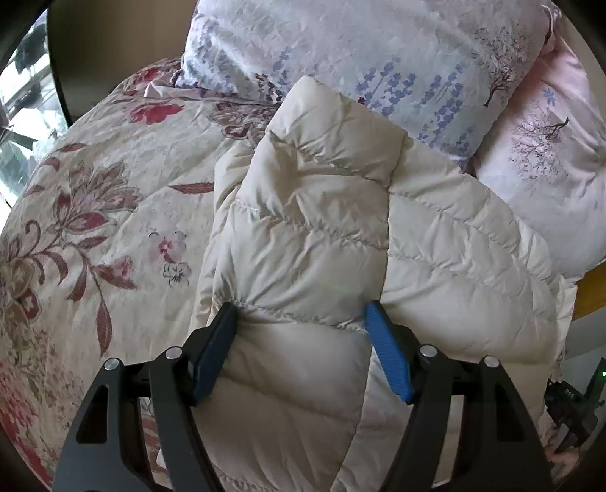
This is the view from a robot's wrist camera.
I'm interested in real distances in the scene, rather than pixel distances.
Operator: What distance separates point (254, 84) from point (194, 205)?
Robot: 16.0 cm.
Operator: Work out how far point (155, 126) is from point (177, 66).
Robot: 14.1 cm.
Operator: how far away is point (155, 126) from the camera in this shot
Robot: 18.2 cm.
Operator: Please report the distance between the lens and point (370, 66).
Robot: 16.9 cm.
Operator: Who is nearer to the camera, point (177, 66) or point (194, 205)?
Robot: Point (194, 205).
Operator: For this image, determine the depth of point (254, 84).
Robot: 20.9 cm.
